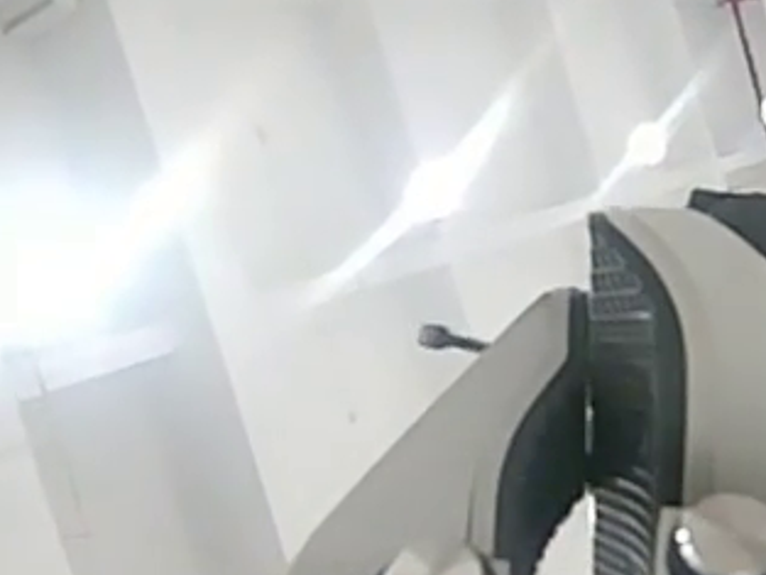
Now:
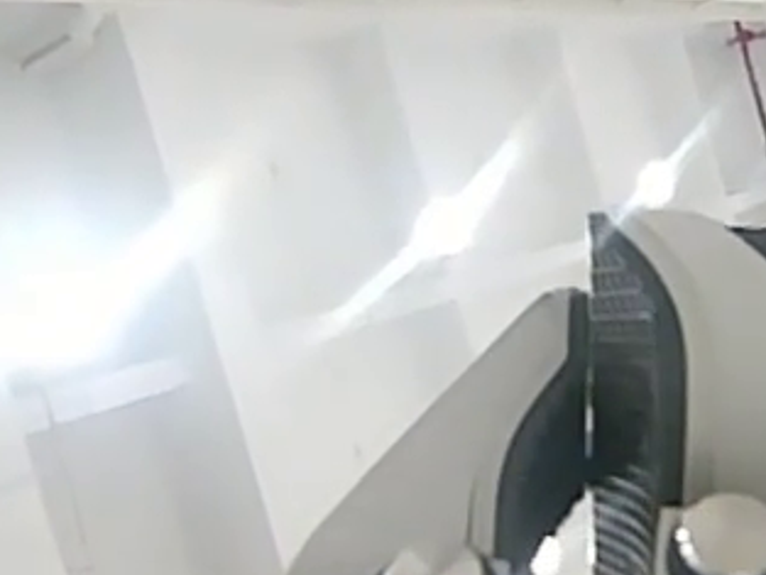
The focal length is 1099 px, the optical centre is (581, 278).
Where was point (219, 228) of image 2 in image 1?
[208, 196]
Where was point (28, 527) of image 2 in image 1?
[21, 494]
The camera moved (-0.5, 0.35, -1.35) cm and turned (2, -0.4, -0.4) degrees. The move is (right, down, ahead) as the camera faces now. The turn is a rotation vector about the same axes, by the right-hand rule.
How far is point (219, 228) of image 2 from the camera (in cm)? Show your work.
In image 1: (208, 196)
Lens distortion: small
Without the rotation = (208, 196) rotated by (-2, 0.4, 0.4) degrees = (218, 232)
Shift in y = 232 - 228 = 4 px, too small to triangulate
Depth by eye ≈ 500.7 cm
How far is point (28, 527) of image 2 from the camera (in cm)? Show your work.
In image 1: (21, 494)
Lens distortion: small
Without the rotation = (21, 494) rotated by (-2, 0.4, 0.4) degrees = (25, 529)
Shift in x = 25 - 28 = -3 px, too small to triangulate
Depth by eye ≈ 415.1 cm
